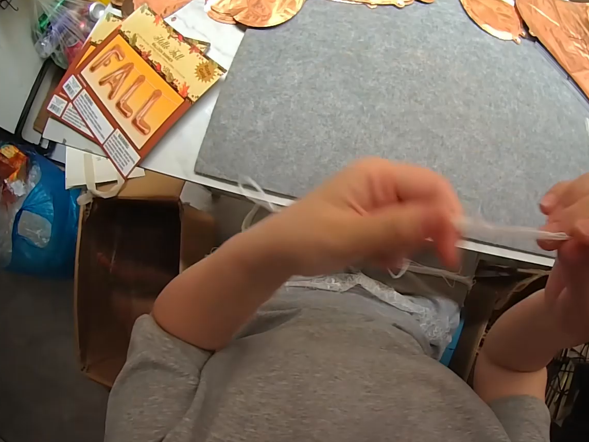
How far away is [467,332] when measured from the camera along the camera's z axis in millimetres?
625

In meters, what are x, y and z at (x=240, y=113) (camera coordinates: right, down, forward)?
(-0.059, -0.113, 0.321)

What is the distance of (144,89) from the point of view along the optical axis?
324 millimetres

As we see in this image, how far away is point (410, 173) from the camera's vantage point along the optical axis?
0.159 m

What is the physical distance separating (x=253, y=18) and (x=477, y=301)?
2.312 feet

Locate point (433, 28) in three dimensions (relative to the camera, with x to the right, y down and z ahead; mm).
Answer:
(179, -256, 332)

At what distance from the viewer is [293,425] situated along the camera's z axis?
0.698ft

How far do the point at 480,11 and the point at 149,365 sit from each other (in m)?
0.616

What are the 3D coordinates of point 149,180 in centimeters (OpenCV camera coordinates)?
(-33.8, -8.5, 67.2)

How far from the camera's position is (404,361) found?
0.951ft

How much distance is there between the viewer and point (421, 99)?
12.74 inches

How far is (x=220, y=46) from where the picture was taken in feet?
1.101

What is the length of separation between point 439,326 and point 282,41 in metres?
0.506

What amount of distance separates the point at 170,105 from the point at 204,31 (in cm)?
11.4

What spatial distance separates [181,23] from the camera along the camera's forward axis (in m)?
0.340

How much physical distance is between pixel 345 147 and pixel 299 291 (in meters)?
0.238

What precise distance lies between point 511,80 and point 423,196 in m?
0.337

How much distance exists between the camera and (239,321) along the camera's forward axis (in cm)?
30.5
